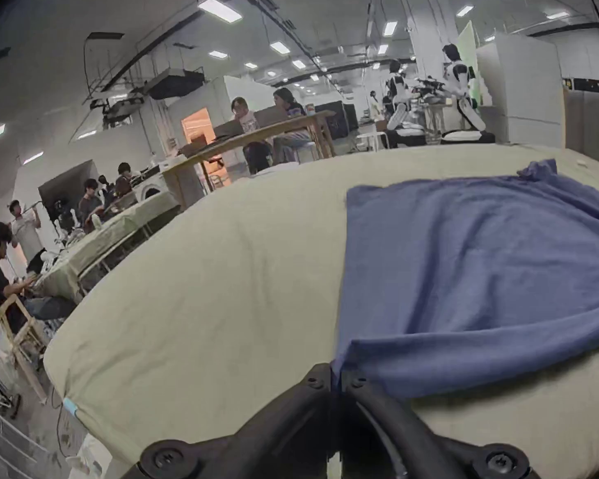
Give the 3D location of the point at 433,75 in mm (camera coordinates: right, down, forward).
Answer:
(1434, -1982, 1995)

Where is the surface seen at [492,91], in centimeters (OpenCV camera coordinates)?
(254.5, -222.0, 208.5)

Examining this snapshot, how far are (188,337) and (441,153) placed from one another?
0.922m

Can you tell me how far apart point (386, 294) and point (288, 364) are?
0.112 meters

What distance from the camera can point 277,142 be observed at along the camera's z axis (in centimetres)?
250.2

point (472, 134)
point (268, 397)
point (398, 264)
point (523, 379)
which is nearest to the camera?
point (523, 379)

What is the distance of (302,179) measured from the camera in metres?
0.789

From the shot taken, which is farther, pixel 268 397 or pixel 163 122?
pixel 163 122

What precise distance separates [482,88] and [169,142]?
7.969 meters

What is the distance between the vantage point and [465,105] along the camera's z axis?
2109mm

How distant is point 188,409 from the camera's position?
6.31 inches

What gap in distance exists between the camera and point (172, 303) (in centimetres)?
33.1

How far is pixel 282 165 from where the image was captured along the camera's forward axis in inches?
59.01

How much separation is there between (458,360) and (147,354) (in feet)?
1.091

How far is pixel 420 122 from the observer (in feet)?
10.804

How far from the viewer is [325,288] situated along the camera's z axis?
25.4 cm

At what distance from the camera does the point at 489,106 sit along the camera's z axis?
2.228 m

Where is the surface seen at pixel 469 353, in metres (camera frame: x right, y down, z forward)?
(0.099, 0.065, 0.100)

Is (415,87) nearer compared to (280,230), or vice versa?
(280,230)

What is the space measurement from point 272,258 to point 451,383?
0.952ft

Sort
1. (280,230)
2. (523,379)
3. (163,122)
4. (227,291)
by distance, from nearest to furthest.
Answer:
(523,379) < (227,291) < (280,230) < (163,122)

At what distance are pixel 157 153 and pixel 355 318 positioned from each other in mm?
8203

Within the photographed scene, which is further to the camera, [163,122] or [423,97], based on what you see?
[163,122]
